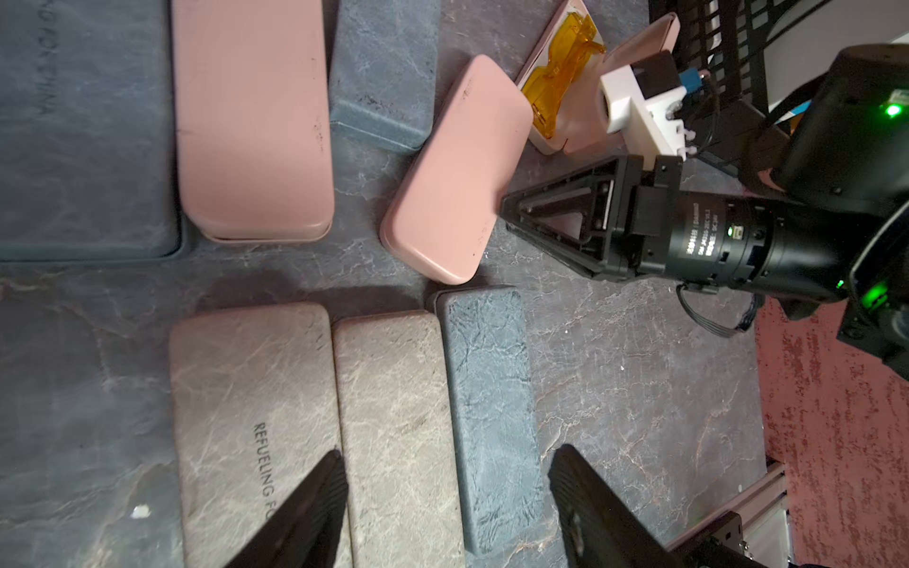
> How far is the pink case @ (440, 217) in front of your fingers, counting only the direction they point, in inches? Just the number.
5.7
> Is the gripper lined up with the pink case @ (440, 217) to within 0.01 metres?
nope
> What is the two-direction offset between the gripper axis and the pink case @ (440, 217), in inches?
0.3 to the left, 1.1 up
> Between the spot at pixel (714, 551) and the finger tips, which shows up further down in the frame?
the spot at pixel (714, 551)
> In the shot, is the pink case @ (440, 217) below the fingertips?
nope
